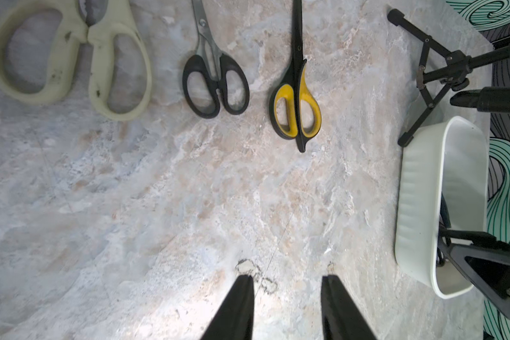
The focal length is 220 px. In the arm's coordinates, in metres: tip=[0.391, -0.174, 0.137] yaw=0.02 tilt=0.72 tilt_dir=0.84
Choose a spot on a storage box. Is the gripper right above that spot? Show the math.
Storage box: pixel (414, 201)
Spot straight below the gripper: (218, 225)
Offset right in the picture ≈ 0.274 m
Offset up in the picture ≈ 0.007 m
Picture right, in the arm's axes = (cos(yaw), sin(yaw)) = (cos(0.02), sin(0.02)) = (1.000, 0.020)
Picture up, in the arm's axes = (-sin(yaw), cos(yaw)) = (-0.020, 1.000)
Move = offset right · picture right + offset up · picture up = 0.274 · (1.000, 0.020) + 0.007 · (-0.020, 1.000) = (0.274, 0.012) m
Goal = tip + move = (0.391, -0.174) + (0.274, 0.012) = (0.665, -0.162) m
Distance to move = √(0.274² + 0.012²) = 0.274 m
Lined up (within 0.02 m)? 0.274 ≥ 0.02, so no
